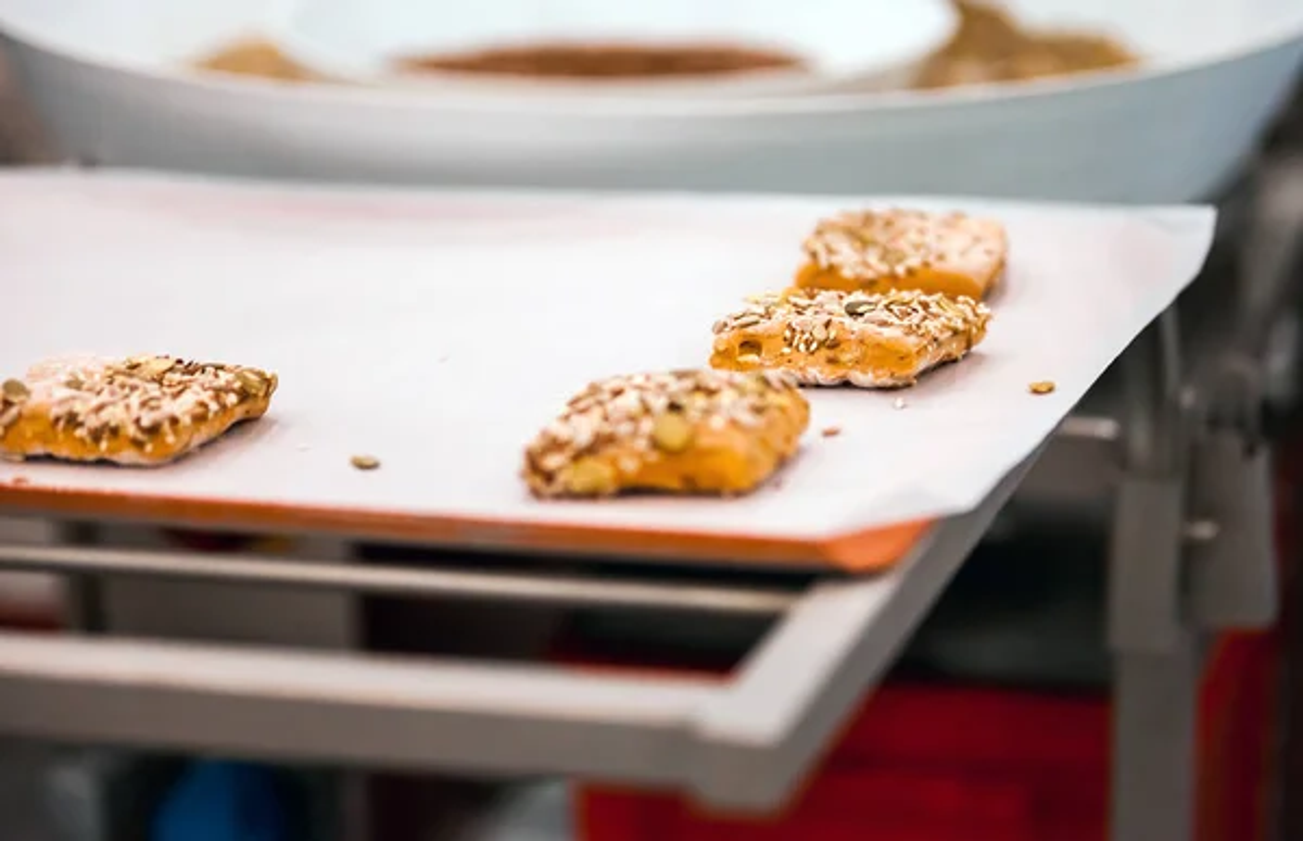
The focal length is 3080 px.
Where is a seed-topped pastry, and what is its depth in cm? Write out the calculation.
Pixel: (669, 435)
Edges: (526, 457), (808, 413)
Size in the image = √((808 − 526)² + (457 − 413)²) = 285 px
Actual size ≈ 9.5 cm
Depth = focal length × actual size / size in the image = 3080 × 9.5 / 285 = 102.7 cm
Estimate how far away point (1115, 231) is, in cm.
132.7
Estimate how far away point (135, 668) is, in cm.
90.6
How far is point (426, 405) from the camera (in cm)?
112.5
